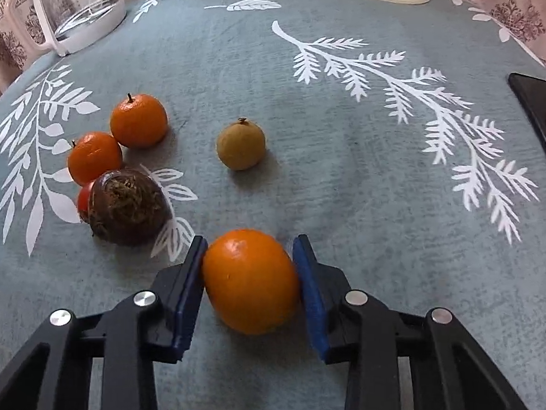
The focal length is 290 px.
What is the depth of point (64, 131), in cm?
23.7
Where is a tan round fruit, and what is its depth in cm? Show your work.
Position in the image: (241, 145)
Endpoints: (220, 160), (262, 131)
Size in the image = sqrt((262 - 220)^2 + (160 - 131)^2) = 51 px
Real size ≈ 2.8 cm
Depth = focal length * real size / size in the image = 290 * 2.8 / 51 = 15.9 cm
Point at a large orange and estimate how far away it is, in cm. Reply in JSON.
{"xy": [251, 280], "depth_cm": 9.3}
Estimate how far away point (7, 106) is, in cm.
32.2
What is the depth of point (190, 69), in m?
0.248
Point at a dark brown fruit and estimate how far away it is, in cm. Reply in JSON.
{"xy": [128, 207], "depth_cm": 13.4}
